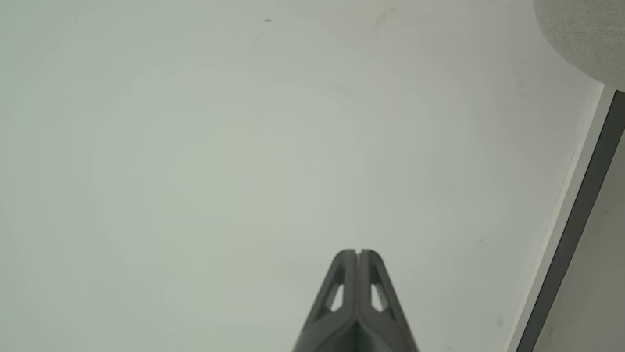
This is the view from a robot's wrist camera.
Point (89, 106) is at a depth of 64.5 centimetres.
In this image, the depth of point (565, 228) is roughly 65.6 centimetres.
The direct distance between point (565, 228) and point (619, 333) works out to 20.5 centimetres.
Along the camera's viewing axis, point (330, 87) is 61.2 centimetres out.
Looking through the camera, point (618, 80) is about 28.3 centimetres away.
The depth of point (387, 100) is 61.2 centimetres.
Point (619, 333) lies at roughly 54.1 centimetres from the camera.
